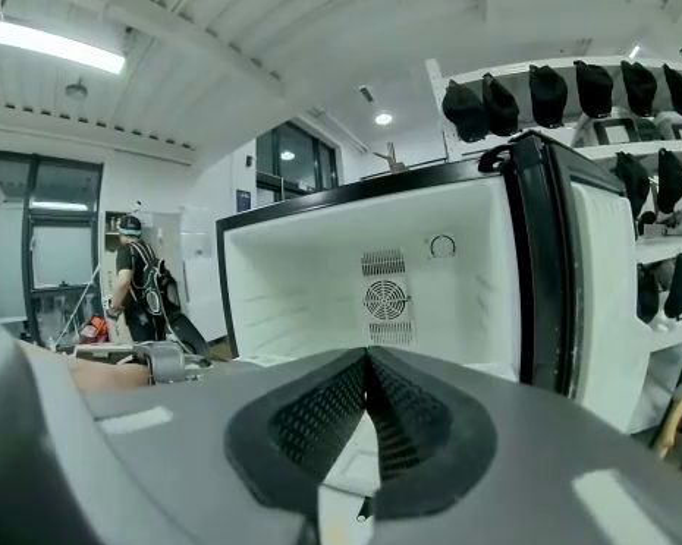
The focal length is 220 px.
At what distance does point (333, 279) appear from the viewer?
538 millimetres

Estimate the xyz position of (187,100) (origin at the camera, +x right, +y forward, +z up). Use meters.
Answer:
(-1.867, 1.881, 1.896)

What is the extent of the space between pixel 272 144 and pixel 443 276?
18.516ft

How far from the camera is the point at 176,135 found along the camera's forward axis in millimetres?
2516

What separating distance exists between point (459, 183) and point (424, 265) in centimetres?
25.9

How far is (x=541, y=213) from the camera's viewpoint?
137 millimetres

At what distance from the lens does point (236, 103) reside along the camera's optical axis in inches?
81.50

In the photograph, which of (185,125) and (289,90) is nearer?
(289,90)

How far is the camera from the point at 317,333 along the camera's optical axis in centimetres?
56.4

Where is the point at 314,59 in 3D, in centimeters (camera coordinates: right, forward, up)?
(-32.4, 157.2, 202.0)

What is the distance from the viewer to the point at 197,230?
3015 mm

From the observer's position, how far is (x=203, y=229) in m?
3.13

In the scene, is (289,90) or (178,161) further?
(178,161)

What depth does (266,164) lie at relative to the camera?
4666 millimetres

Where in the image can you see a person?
(140, 282)

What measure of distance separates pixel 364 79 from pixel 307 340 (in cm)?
236.9

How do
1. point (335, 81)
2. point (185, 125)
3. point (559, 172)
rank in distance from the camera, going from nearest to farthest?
point (559, 172)
point (335, 81)
point (185, 125)

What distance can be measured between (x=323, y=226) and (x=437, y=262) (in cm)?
25.0
